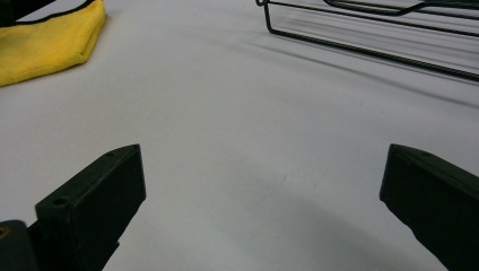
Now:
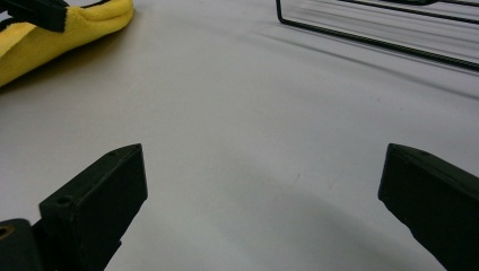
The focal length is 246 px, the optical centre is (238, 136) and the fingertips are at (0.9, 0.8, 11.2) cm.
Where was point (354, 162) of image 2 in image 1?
[338, 163]
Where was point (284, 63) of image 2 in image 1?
[273, 71]
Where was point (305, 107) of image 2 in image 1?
[293, 112]
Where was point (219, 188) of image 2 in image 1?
[211, 189]
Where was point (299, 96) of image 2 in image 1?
[288, 101]
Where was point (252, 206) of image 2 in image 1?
[242, 206]
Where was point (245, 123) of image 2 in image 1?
[235, 127]
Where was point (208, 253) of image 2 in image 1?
[202, 252]
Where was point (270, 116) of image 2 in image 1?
[259, 121]
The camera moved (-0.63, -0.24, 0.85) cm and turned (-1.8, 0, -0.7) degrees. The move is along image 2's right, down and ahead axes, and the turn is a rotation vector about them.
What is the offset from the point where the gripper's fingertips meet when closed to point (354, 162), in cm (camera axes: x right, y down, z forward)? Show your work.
Same point in image 1: (338, 163)
Lens distortion: small
Corrected for the turn = (338, 163) rotated by (1.8, 0, 0.7) degrees = (337, 156)
Shift in x = 337 − 354 = -17 px
Pixels from centre = 337 − 238 = 99 px
Depth = (focal length × move right − pixels from centre × move ahead) / shift = (246 × (-0.63) − 99 × 0.85) / (-17) = (-154.98 − 84.15) / (-17) = -239.13 / (-17) = 14.1 cm
Right of the camera = (x − centre x) × depth / focal length = (354 − 238) × 14.1 / 246 = 6.6 cm
Down from the camera = (y − centre y) × depth / focal length = (162 − 136) × 14.1 / 246 = 1.5 cm
From the fingertips = (right, down, depth) − fingertips = (6.6, 1.5, 14.1) − (0.9, 0.8, 11.2) = (5.7, 0.7, 2.9) cm
If I closed now, would that point be between the fingertips? no
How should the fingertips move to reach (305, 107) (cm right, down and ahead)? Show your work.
Same point in image 1: (293, 112)
Lens distortion: small
Corrected for the turn = (293, 112) rotated by (1.8, 0, 0.7) degrees = (294, 105)
Shift in x = 294 − 305 = -11 px
Pixels from centre = 294 − 238 = 56 px
Depth = (focal length × move right − pixels from centre × move ahead) / shift = (246 × (-0.63) − 56 × 0.85) / (-11) = (-154.98 − 47.6) / (-11) = -202.58 / (-11) = 18.4 cm
Right of the camera = (x − centre x) × depth / focal length = (305 − 238) × 18.4 / 246 = 5.0 cm
Down from the camera = (y − centre y) × depth / focal length = (107 − 136) × 18.4 / 246 = -2.2 cm
From the fingertips = (right, down, depth) − fingertips = (5.0, -2.2, 18.4) − (0.9, 0.8, 11.2) = (4.1, -3.0, 7.2) cm
If I closed now, would that point be between the fingertips? no
